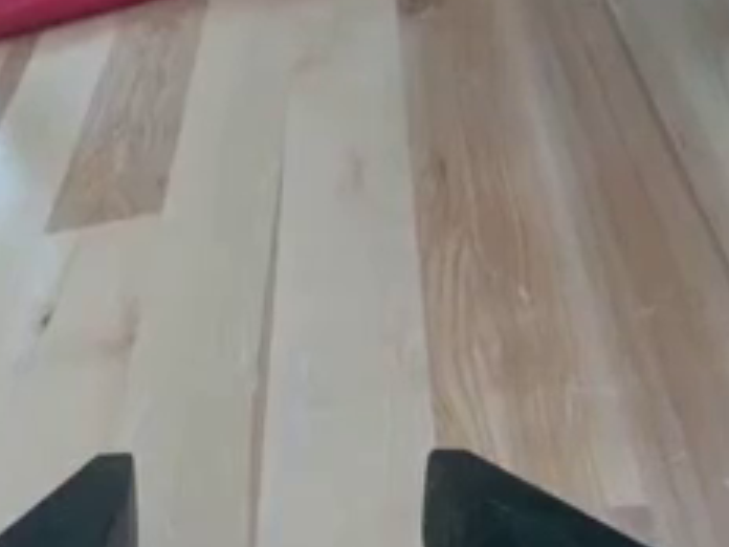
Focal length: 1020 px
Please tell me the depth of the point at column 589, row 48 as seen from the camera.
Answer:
0.378 m
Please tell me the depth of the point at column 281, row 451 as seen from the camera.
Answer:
0.259 m
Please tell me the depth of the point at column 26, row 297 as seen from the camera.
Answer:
0.332 m
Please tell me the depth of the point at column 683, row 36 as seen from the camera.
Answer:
0.371 m
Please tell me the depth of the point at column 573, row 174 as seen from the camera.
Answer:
0.324 m
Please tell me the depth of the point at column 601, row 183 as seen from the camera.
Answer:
0.318 m
